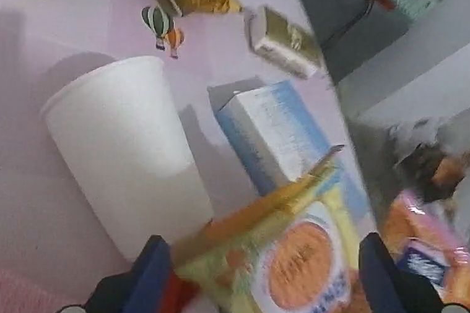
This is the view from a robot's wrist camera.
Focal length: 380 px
To reach where the white paper cup sits, must the blue-white carton @ column 283, row 131 move closer to the camera or farther from the camera?
Options: closer | farther
closer
To get to the yellow cracker packet, does the blue-white carton @ column 283, row 131 need to travel up or down in the frame?
Options: up | down
down
If the gripper picked up the white paper cup, would it bring it closer to the camera or farther from the camera to place it at the small box @ column 283, row 41?
Options: closer | farther
farther
Compared to the white paper cup, does the yellow cracker packet lie to the left or the right in this wrist-camera image?
Options: left | right
right
To reach the blue-white carton @ column 283, row 131 in this image, which way should the small box @ column 283, row 41 go vertically?
Options: down | up
down
The white paper cup is the target. Which way does the small box @ column 283, row 41 have to move in the image to reach it, right or left?
Options: right | left
left
Toward the white paper cup, does the yellow cracker packet need to move up or down in the image?
Options: down | up
up
Which side of the image would the white paper cup move toward on its way to the blue-white carton @ column 283, row 131, the left or the right?
Options: right | left
right
